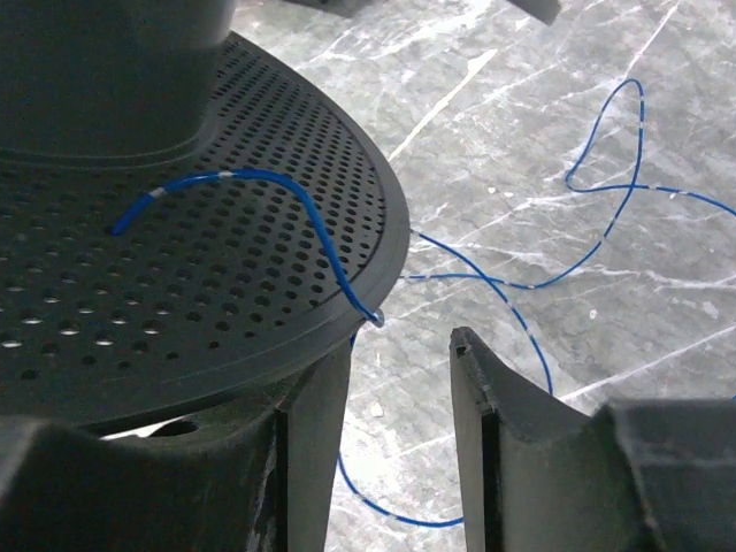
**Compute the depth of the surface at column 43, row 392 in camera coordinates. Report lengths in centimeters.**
That's 7.1 centimeters.

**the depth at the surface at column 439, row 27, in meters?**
0.340 meters or so.

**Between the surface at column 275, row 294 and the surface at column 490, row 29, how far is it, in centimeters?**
About 29.9 centimeters apart.

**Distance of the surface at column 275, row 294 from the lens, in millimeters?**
Roughly 95 millimeters.

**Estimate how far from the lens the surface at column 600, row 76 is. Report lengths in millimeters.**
Estimated at 281 millimeters.

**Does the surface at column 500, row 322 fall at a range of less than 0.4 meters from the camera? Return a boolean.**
True

